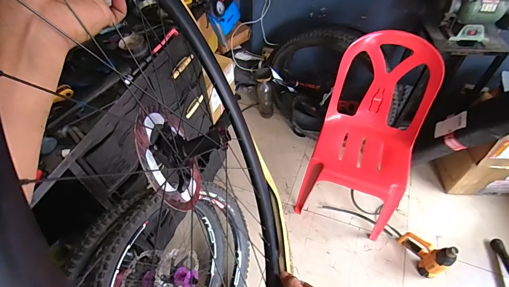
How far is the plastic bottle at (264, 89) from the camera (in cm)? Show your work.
Edges: (262, 67), (266, 118)
Actual size ~ 31.5 cm
Size in pixels = sqrt((266 - 262)**2 + (118 - 67)**2) = 51 px
Focal length ~ 310 px
Distance from the camera = focal length * actual size / size in pixels = 310 * 31.5 / 51 = 191.5 cm
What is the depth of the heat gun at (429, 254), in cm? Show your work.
Edges: (396, 240), (456, 259)
Actual size ~ 28.3 cm
Size in pixels = sqrt((456 - 396)**2 + (259 - 240)**2) = 63 px
Distance from the camera = focal length * actual size / size in pixels = 310 * 28.3 / 63 = 139.3 cm
